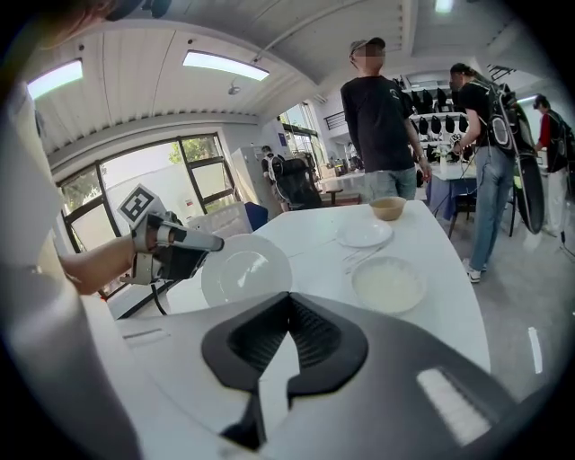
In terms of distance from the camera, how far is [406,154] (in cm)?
62.1

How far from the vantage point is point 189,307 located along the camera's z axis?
0.26 meters

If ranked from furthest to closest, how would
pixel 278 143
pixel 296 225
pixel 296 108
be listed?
1. pixel 296 108
2. pixel 278 143
3. pixel 296 225

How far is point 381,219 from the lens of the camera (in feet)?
1.23

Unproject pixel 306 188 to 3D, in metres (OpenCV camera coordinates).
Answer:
(0.209, -0.476, 1.679)

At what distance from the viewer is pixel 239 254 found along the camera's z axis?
0.23 meters

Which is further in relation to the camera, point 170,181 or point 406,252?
point 170,181

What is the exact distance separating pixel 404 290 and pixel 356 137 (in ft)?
3.28

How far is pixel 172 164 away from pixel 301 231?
10.281ft

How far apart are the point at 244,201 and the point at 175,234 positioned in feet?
10.48

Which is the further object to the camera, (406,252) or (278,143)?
(278,143)

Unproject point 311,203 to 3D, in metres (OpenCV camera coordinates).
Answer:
(0.266, -0.282, 1.697)

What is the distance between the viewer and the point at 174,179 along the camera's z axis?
2136 millimetres

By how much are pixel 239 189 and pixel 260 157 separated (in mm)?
887

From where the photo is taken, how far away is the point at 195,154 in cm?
242.0

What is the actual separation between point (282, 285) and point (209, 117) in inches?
140.54

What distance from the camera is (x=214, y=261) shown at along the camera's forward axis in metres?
0.21

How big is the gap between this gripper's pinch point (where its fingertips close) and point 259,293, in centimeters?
12.4

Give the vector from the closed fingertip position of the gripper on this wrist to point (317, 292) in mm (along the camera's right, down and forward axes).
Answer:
(56, 67, 120)

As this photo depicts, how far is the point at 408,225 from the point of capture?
30.4 centimetres

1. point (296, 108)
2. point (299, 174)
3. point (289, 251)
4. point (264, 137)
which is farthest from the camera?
point (296, 108)

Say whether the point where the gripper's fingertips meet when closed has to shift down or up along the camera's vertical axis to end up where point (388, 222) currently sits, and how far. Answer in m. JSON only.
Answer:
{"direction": "up", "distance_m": 0.063}

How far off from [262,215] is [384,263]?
148.9 cm

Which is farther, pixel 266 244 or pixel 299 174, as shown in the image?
pixel 299 174

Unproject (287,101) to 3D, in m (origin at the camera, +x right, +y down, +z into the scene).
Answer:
(-0.080, -2.960, 2.543)

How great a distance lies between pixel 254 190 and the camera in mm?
2779

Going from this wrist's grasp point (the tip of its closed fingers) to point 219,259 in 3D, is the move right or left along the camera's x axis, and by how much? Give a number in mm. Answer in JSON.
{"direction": "left", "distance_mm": 113}
